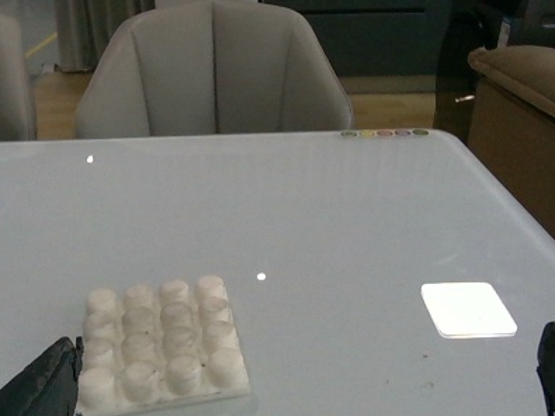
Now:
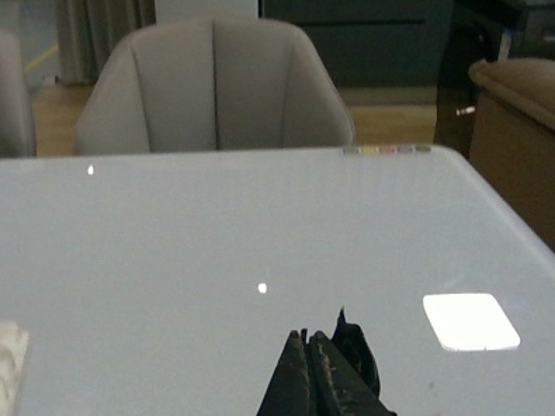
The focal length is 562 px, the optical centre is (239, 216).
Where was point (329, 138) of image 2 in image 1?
[328, 123]
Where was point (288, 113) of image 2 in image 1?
[288, 97]
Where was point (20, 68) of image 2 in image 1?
[20, 52]
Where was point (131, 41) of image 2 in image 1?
[131, 25]
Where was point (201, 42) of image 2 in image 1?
[201, 27]
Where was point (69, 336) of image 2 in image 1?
[72, 312]
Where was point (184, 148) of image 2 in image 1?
[184, 132]
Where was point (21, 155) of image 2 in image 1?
[22, 138]
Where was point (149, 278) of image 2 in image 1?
[150, 257]
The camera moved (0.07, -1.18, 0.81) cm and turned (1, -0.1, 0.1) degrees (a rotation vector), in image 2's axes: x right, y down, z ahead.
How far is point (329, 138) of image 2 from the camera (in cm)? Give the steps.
Match in image 1: (328, 123)
Lens distortion: small
With the camera's turn undone = (328, 123) rotated by (-1, 0.1, -0.1) degrees = (329, 133)
Disparity in y = 133 - 138 = -5 px, too small to triangulate
Depth by eye: about 95.0 cm
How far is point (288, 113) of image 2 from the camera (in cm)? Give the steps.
Match in image 1: (288, 97)
Lens distortion: small
With the camera's turn undone = (288, 97) rotated by (-1, 0.1, -0.1) degrees = (289, 107)
Disparity in y = 107 - 113 = -6 px, too small to triangulate
Depth by eye: about 99.5 cm
